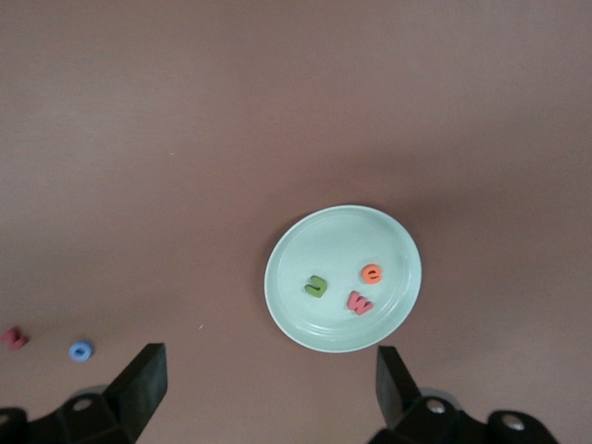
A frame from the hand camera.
Would you say the plate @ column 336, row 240 is left or right of the gripper? -> right
